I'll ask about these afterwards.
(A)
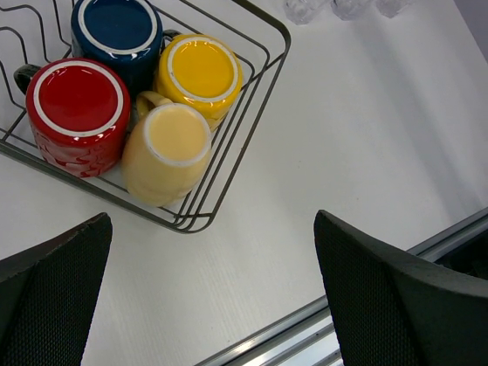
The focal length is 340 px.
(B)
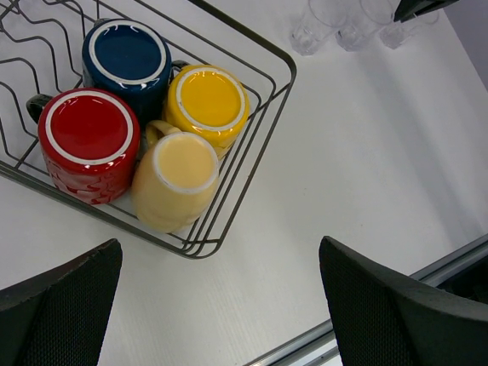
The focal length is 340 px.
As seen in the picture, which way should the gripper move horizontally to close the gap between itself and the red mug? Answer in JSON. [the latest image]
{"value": "left"}

